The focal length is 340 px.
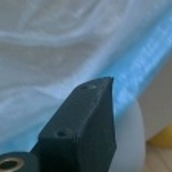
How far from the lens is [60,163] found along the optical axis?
0.246ft

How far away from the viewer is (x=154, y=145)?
13.52 inches

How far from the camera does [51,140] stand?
7.5 cm

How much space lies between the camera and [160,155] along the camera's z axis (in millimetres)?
336

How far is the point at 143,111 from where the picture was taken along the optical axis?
246 mm
